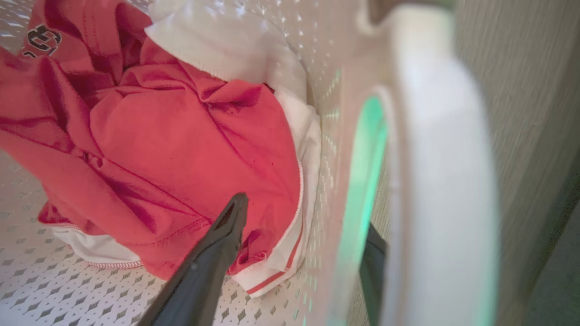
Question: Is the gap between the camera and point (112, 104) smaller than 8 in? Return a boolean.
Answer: true

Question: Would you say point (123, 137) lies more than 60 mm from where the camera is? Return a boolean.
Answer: true

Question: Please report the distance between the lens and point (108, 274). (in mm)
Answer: 196 mm

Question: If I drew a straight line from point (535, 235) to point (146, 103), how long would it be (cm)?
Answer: 31 cm

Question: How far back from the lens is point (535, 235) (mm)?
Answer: 172 mm

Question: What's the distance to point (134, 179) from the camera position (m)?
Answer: 0.15 m

